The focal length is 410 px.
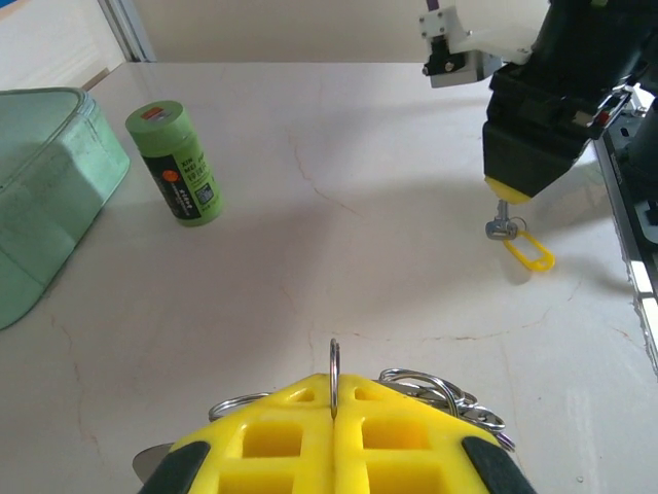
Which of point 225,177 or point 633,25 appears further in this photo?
point 225,177

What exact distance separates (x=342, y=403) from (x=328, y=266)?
267mm

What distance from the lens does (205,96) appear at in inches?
22.73

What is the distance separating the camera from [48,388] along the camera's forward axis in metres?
0.294

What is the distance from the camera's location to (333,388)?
0.081m

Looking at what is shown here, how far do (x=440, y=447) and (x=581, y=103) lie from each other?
22.8 cm

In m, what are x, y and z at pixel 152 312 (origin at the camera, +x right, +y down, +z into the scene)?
(-0.145, 0.054, 0.330)

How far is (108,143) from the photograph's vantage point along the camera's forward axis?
0.433m

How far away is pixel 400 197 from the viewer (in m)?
0.389

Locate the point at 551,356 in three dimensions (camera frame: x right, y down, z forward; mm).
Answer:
(148, 74, 268)

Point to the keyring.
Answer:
(334, 360)

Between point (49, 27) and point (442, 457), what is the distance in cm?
79.3

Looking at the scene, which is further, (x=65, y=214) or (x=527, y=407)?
(x=65, y=214)

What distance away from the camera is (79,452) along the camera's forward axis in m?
0.261

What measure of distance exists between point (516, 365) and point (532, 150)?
139 millimetres

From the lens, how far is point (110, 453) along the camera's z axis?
0.848 ft

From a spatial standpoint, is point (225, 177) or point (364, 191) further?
point (225, 177)

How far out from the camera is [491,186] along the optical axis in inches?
11.36
